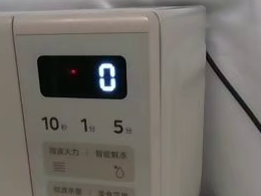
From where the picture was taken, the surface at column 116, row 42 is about 8.5 inches away.
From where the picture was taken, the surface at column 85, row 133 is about 9.2 inches away.
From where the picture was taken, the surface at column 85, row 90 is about 9.0 inches away.
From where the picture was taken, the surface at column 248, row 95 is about 19.4 inches away.
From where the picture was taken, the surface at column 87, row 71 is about 8.8 inches away.
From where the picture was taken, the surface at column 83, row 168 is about 9.4 inches away.
